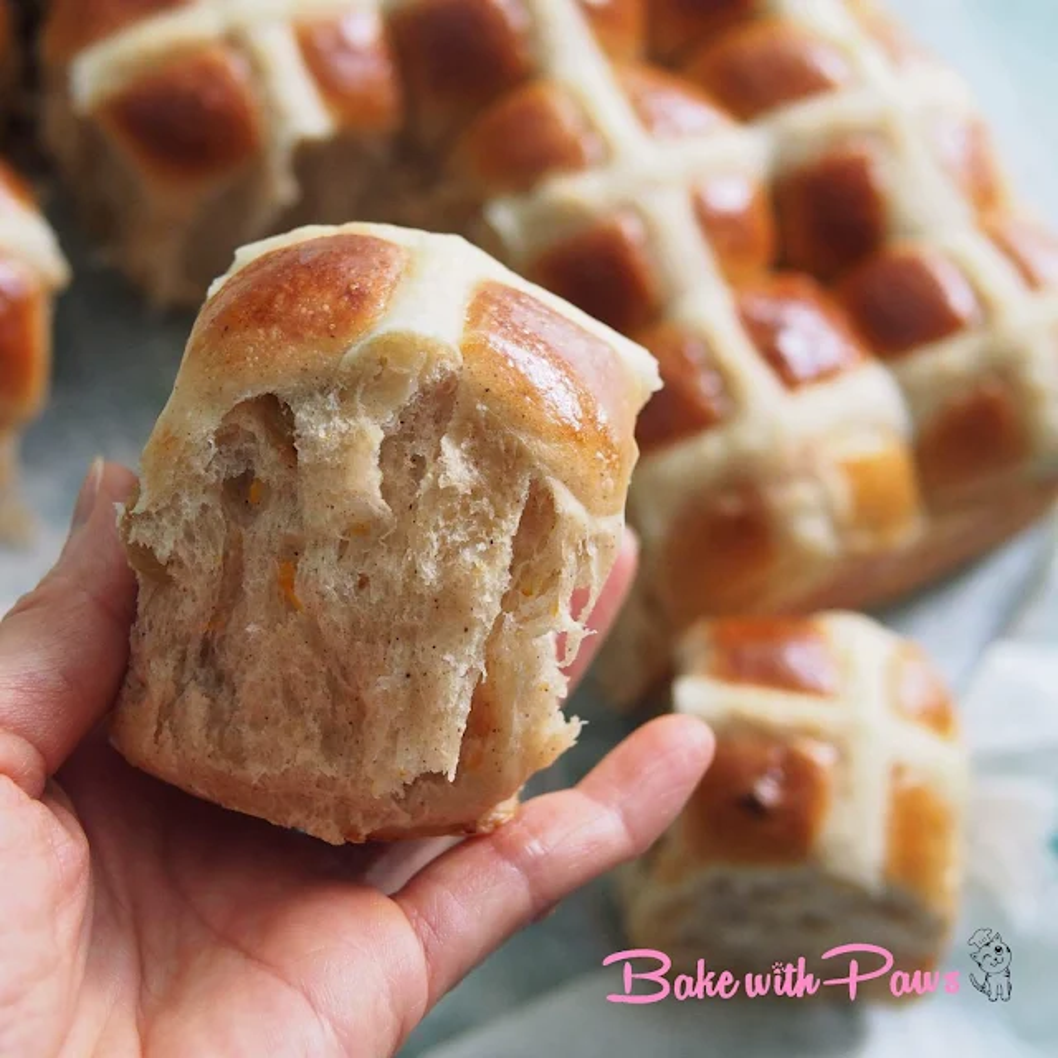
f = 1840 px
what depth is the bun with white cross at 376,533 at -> 0.238 meters
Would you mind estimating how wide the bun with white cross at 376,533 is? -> 0.062 meters
